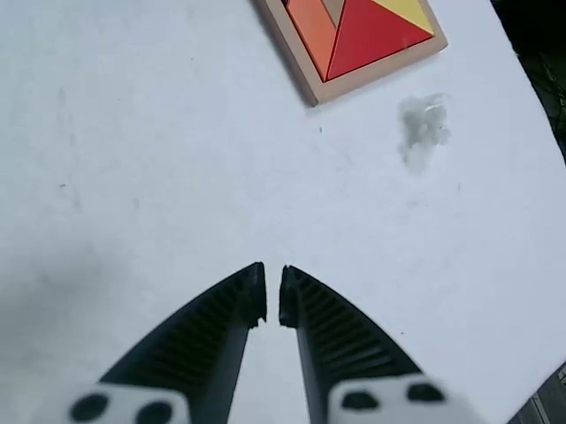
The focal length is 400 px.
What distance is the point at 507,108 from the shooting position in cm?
32.8

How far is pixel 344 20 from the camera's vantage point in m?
0.261

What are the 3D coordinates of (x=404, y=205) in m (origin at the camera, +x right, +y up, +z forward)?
(0.076, 0.005, 0.270)

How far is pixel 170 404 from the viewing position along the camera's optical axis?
0.075 meters

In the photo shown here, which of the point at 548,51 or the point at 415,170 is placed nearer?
the point at 415,170

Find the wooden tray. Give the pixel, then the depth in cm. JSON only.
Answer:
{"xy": [380, 73], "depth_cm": 26.9}

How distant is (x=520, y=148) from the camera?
12.88 inches

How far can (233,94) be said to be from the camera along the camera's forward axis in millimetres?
232

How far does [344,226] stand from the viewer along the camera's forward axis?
9.77 inches

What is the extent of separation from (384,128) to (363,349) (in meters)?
0.207

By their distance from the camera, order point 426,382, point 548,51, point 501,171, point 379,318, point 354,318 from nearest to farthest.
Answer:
point 426,382
point 354,318
point 379,318
point 501,171
point 548,51

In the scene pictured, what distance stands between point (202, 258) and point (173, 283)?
19mm

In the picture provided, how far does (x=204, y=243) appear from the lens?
0.693 feet

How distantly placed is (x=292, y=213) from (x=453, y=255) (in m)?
0.125

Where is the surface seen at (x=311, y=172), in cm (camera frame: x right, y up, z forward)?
(1.2, 2.4, 24.5)

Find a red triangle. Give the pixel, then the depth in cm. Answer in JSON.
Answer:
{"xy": [370, 39], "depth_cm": 26.7}

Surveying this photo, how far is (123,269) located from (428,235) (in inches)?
7.61

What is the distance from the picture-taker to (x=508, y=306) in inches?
11.58

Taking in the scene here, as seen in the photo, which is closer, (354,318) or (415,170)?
(354,318)
